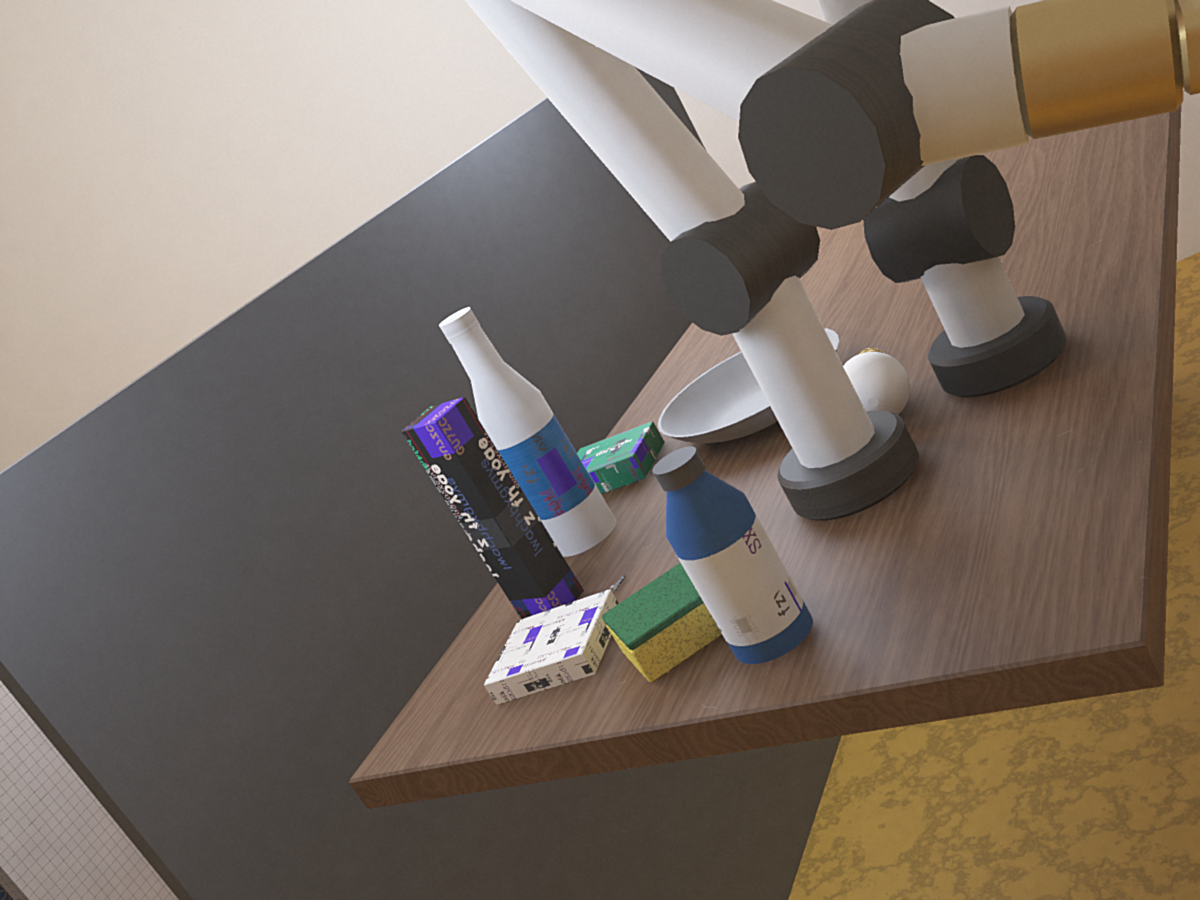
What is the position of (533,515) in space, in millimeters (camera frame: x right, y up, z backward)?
(-53, -52, -991)

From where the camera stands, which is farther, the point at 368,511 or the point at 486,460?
the point at 368,511

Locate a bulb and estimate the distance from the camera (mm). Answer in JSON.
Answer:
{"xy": [879, 381], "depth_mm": 972}

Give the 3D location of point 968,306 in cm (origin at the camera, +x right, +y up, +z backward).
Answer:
(27.9, 10.9, -94.1)

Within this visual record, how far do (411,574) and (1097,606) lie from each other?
0.907 metres

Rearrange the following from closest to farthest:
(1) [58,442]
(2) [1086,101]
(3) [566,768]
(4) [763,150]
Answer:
1. (2) [1086,101]
2. (4) [763,150]
3. (3) [566,768]
4. (1) [58,442]

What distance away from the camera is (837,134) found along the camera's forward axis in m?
0.534

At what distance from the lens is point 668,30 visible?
63.7 cm

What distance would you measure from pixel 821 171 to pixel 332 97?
2966mm

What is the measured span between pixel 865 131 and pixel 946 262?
431 mm

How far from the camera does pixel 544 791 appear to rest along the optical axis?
4.956 ft

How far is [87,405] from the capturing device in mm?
3759

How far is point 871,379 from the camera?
973 mm

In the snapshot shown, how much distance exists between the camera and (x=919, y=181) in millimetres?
914

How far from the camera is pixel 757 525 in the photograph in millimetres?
767

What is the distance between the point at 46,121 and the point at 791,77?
3380mm

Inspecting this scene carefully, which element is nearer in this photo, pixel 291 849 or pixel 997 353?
pixel 997 353

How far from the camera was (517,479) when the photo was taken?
1080 millimetres
